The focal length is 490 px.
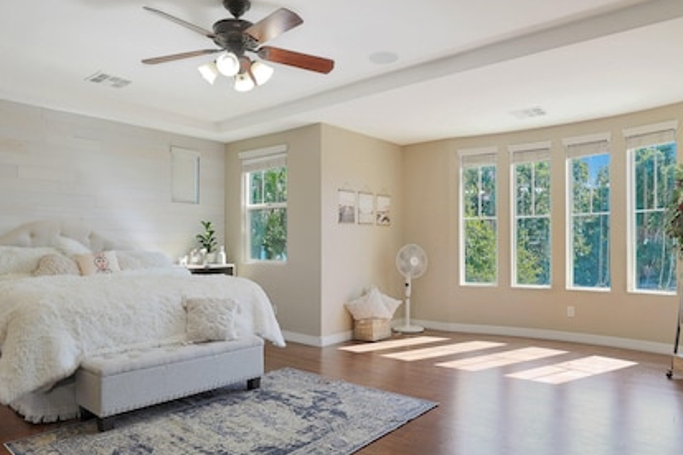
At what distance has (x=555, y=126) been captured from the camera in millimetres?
5531

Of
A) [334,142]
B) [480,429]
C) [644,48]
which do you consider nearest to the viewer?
[480,429]

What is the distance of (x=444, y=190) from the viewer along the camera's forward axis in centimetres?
627

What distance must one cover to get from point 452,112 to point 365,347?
2.64 meters

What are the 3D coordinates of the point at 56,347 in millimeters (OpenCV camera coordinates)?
(-1695, 715, 2887)

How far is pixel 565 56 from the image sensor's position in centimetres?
355

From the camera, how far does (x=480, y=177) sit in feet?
20.0

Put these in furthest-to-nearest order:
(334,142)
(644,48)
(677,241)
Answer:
(334,142) → (677,241) → (644,48)

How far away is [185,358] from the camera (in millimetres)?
3150

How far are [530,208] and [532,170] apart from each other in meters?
0.45

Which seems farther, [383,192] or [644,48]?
[383,192]

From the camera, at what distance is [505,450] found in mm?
2591

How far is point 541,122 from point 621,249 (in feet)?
5.25

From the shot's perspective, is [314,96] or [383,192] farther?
[383,192]

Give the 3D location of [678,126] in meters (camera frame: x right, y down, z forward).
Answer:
(3.25, -0.97, 4.69)

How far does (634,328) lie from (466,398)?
264cm

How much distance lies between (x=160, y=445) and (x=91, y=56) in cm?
308

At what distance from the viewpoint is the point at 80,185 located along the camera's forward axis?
5.18 meters

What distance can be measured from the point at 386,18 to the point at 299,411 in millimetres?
2679

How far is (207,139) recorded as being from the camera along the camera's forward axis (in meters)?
6.30

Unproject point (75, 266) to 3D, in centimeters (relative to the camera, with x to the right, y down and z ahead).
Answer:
(-242, 36, 442)

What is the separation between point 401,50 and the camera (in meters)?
3.83

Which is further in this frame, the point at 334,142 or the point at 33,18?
the point at 334,142
